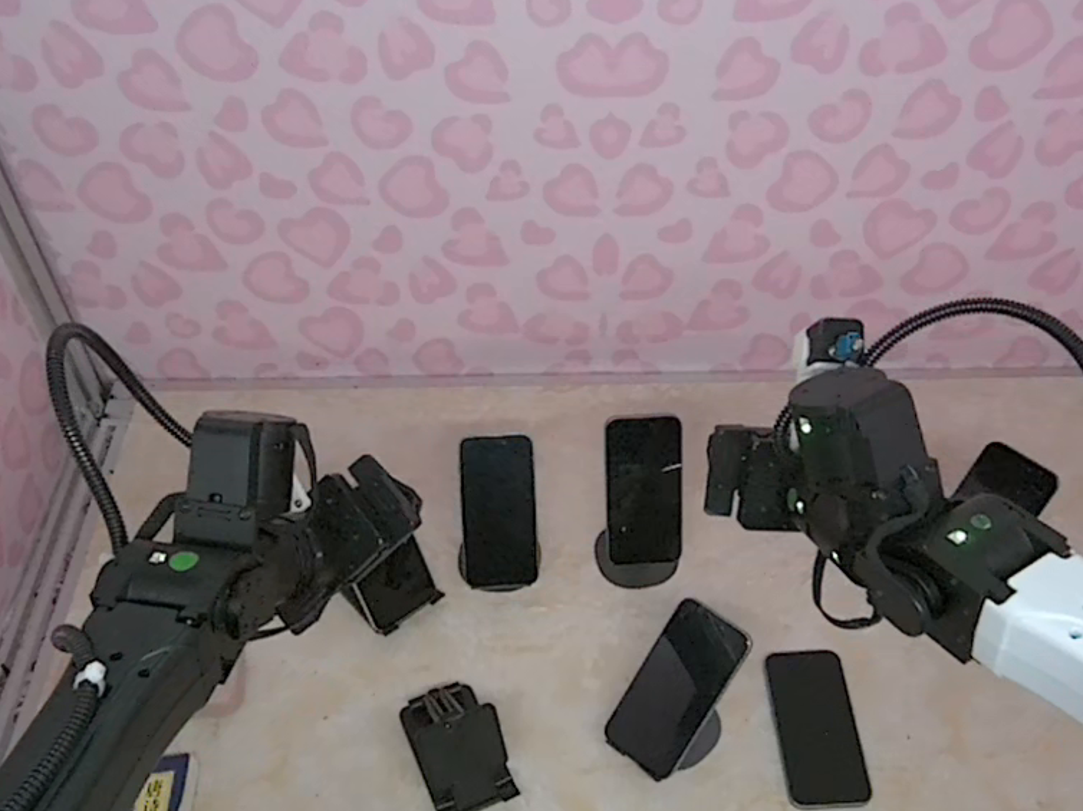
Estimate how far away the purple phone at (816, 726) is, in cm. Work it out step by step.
Edge pixels: (801, 648), (832, 804)
True size ≈ 14.3 cm
Size in pixels = √((832 - 801)² + (804 - 648)²) = 159 px
Focal length ≈ 1080 px
Distance from the camera = focal length × true size / size in pixels = 1080 × 14.3 / 159 = 97.1 cm
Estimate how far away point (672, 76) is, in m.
0.99
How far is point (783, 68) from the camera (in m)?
0.99
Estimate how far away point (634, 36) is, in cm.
96.2
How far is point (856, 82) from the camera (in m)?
1.00
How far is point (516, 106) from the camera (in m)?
1.01
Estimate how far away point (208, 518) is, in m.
0.63
